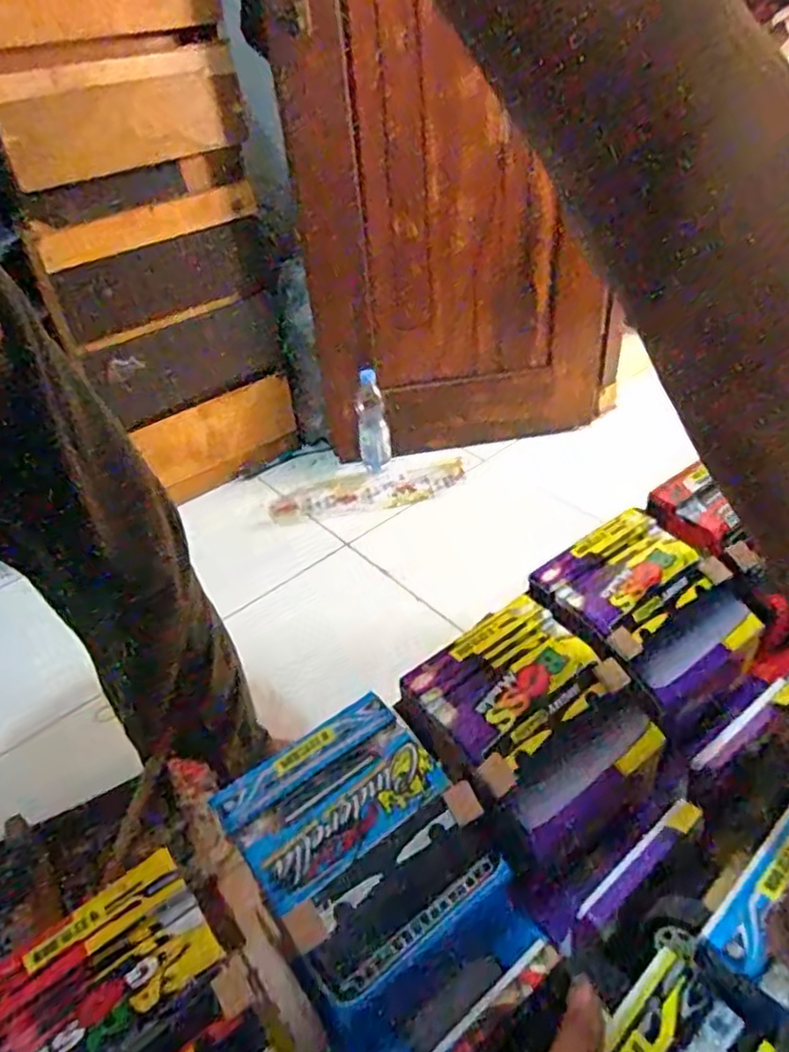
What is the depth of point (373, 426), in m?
1.464
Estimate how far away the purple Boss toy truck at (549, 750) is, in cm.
53.5
